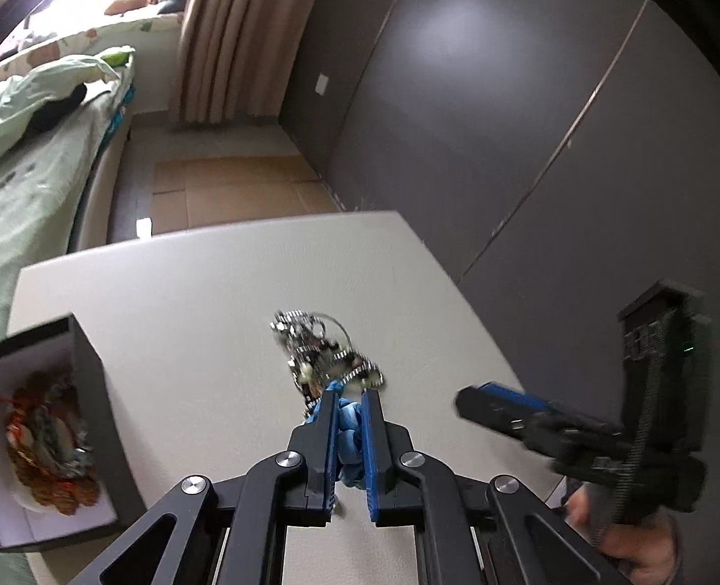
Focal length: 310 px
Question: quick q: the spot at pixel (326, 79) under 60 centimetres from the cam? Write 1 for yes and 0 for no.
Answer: 0

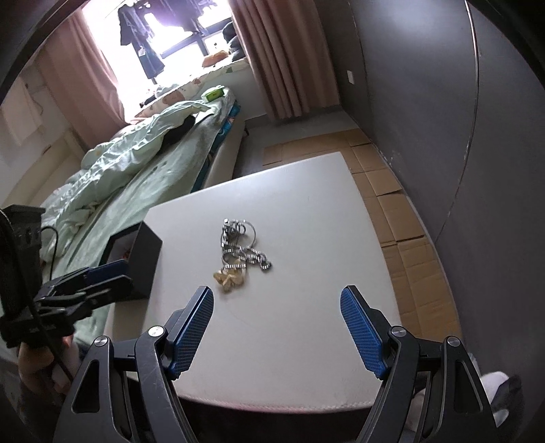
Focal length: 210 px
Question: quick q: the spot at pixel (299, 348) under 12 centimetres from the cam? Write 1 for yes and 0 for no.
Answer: 0

